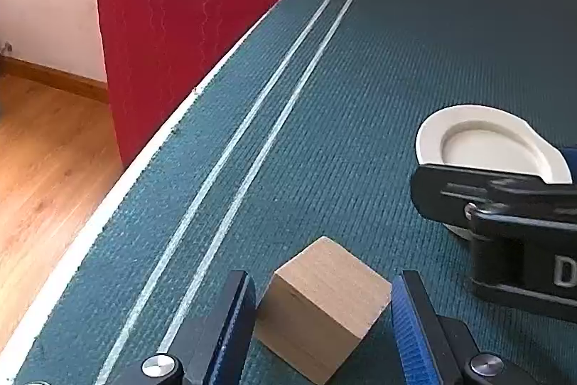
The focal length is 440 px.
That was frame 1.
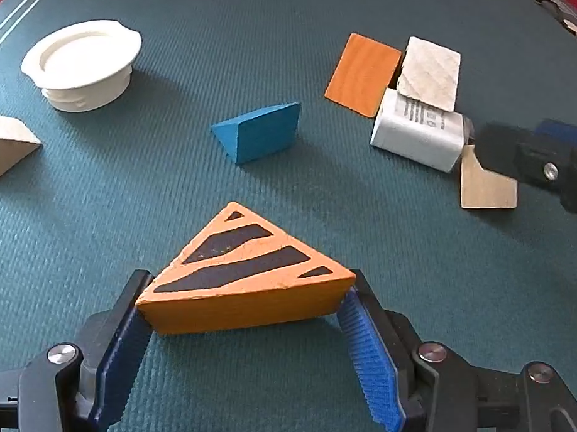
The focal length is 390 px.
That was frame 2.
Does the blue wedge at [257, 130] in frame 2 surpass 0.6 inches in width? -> Yes.
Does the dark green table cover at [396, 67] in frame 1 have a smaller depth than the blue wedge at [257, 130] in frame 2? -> No.
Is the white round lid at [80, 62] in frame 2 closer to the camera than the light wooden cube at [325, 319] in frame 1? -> No.
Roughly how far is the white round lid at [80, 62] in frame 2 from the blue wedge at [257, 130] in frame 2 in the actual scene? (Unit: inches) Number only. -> 4.0
